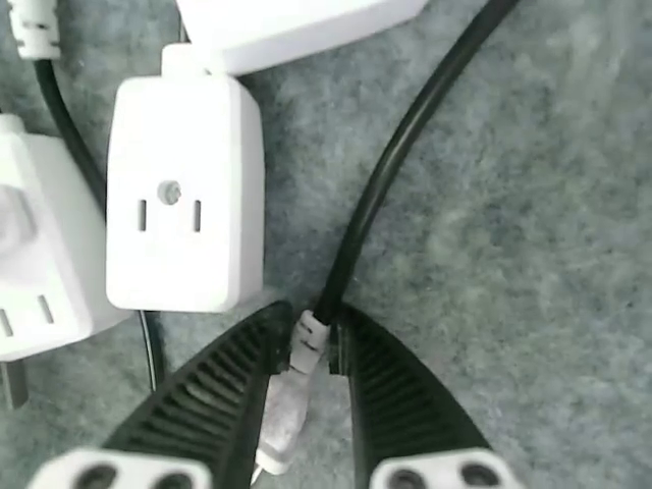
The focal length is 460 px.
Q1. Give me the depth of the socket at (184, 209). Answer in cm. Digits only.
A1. 9.7

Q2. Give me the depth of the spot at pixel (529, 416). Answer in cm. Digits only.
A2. 11.9

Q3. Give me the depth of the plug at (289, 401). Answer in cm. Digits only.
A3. 12.0

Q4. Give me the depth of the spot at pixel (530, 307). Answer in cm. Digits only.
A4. 11.3

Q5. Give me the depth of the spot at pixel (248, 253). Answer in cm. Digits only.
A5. 10.1

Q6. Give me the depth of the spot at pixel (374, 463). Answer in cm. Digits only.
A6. 7.9

